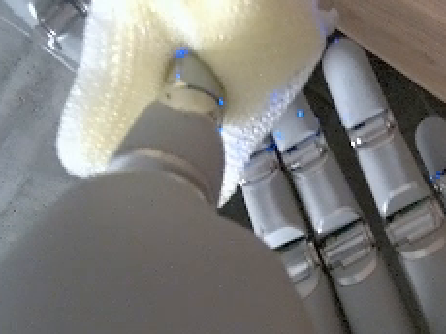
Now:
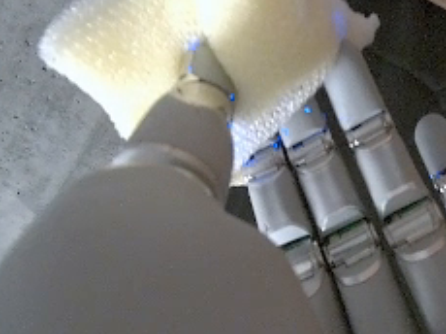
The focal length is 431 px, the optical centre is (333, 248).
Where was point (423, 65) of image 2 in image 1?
hidden
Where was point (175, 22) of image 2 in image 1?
moved
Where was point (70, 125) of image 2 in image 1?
[10, 155]
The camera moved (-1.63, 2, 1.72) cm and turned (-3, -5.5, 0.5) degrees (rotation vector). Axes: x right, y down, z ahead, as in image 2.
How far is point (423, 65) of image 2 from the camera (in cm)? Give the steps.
In image 1: hidden, so can't triangulate
Depth: about 61.9 cm
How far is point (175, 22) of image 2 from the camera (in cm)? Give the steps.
In image 1: it moved, so can't triangulate
Depth: about 11.1 cm
